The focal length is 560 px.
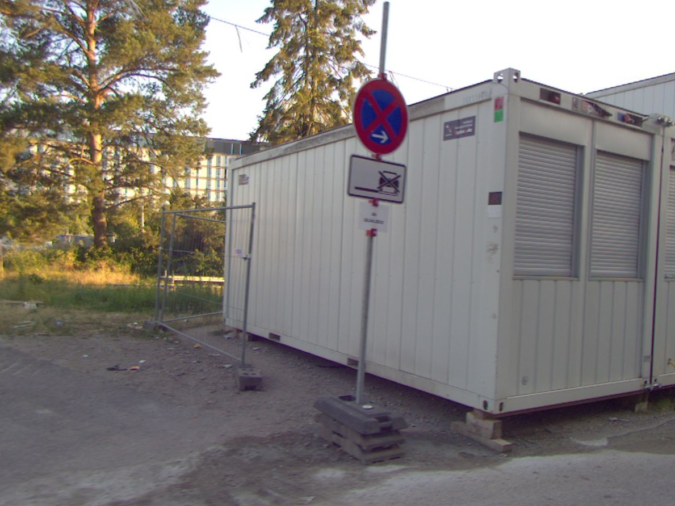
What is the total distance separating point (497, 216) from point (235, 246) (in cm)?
407

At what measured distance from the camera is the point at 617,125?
5.69 metres

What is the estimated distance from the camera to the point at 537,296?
201 inches

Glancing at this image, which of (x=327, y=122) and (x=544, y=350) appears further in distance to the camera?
(x=544, y=350)

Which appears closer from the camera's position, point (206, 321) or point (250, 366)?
point (250, 366)

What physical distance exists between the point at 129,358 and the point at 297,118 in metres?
4.44

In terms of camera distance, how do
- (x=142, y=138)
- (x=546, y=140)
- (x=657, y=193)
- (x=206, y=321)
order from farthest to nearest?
1. (x=142, y=138)
2. (x=206, y=321)
3. (x=657, y=193)
4. (x=546, y=140)

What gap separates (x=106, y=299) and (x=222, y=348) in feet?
17.8

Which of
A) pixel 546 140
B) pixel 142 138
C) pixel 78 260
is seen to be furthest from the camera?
pixel 142 138

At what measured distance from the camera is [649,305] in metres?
6.16

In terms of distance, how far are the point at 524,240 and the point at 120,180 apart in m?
23.0

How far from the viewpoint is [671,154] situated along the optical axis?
625 centimetres

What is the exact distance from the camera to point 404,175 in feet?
16.1

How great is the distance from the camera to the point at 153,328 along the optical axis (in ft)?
31.2

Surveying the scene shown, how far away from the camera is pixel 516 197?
4948 millimetres

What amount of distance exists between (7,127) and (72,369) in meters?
16.8

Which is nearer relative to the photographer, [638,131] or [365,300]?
[365,300]

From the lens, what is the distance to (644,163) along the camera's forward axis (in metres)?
6.08

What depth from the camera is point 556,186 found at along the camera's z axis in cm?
524

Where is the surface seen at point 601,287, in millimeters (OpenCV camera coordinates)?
(2607, 330, 5626)

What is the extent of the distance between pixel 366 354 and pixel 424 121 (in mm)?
2048

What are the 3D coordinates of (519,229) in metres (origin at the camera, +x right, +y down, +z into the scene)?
(1.60, -0.20, 5.00)

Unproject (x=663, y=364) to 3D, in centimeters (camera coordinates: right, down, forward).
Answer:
(362, 119, 633)
